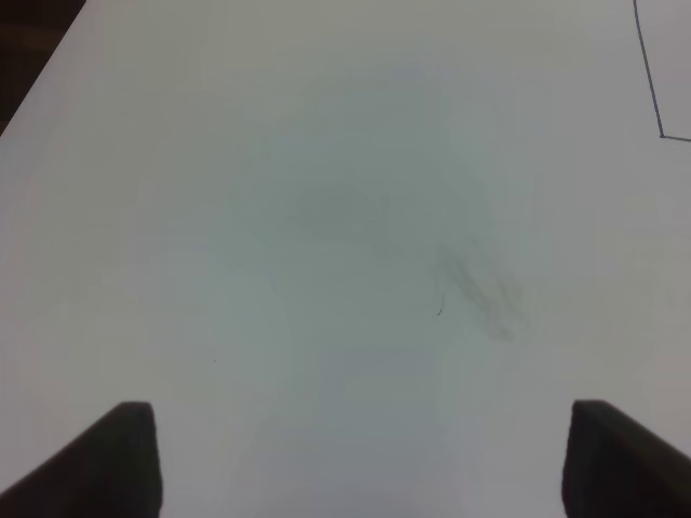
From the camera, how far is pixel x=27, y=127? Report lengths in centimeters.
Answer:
47.8
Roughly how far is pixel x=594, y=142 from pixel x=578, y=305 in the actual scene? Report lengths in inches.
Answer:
5.6
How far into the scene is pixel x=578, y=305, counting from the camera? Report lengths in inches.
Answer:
16.0
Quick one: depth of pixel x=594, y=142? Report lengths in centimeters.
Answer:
48.4
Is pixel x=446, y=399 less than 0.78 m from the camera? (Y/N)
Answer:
Y.
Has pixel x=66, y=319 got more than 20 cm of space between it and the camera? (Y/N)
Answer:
Y.
